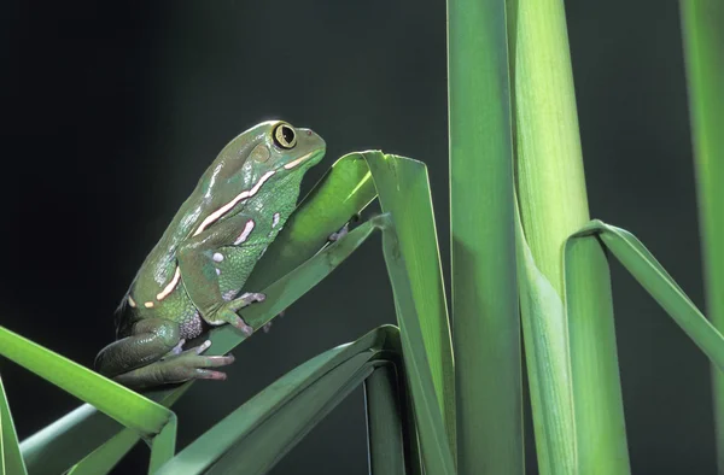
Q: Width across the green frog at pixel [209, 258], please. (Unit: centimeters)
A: 2.7 cm.
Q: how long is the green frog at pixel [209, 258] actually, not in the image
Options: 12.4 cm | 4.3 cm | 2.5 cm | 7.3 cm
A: 7.3 cm
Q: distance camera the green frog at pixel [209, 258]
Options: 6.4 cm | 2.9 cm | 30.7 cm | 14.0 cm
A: 30.7 cm
